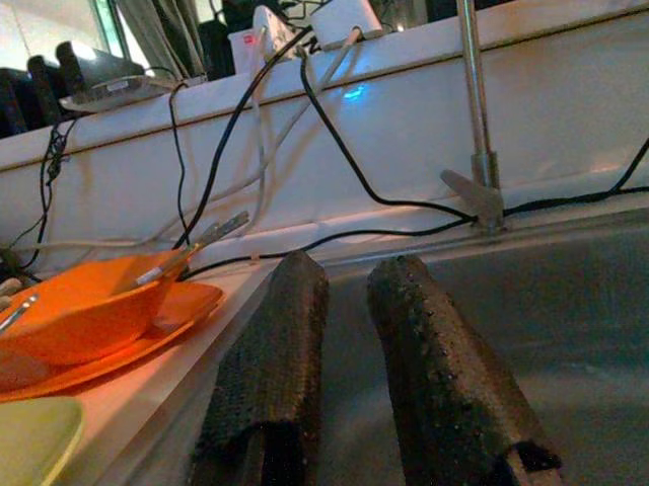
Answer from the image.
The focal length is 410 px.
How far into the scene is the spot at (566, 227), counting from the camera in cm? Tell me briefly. Approximately 41.5 centimetres.
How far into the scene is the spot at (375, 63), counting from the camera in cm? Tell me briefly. Approximately 44.8 centimetres.
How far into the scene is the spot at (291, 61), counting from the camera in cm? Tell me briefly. Approximately 46.3 centimetres.
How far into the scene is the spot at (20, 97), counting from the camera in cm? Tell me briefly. Approximately 60.6 centimetres.
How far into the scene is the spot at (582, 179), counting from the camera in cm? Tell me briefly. Approximately 46.7 centimetres.
